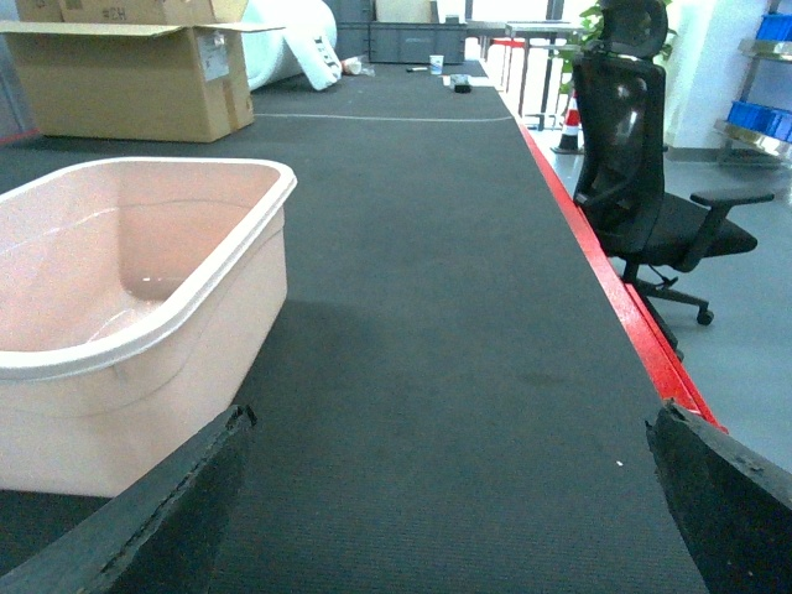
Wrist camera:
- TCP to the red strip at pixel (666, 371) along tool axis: 29.5 cm
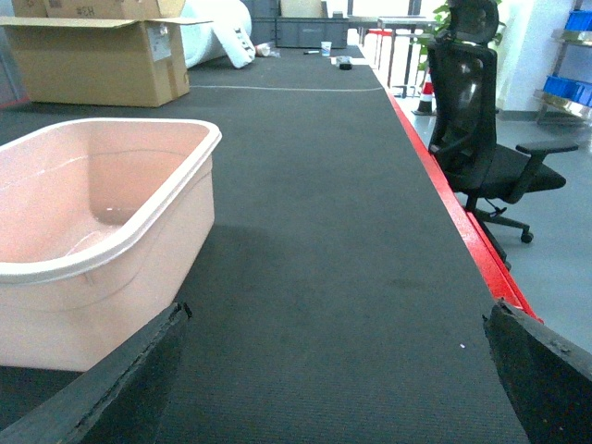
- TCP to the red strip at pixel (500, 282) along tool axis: 28.6 cm
